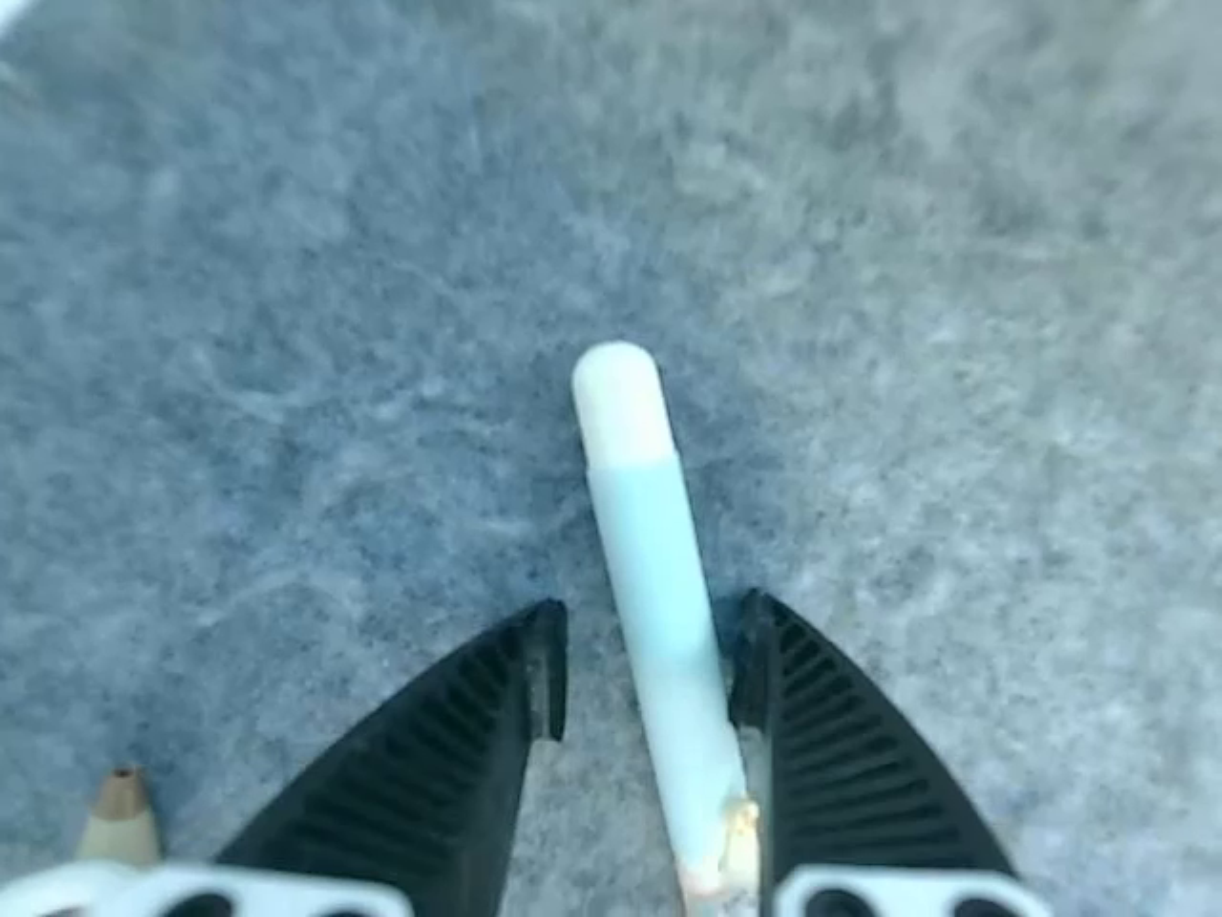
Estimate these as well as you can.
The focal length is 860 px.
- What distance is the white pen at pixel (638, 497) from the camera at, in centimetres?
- 11.5 cm
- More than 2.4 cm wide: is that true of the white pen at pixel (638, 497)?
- No
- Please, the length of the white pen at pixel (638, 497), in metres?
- 0.075 m
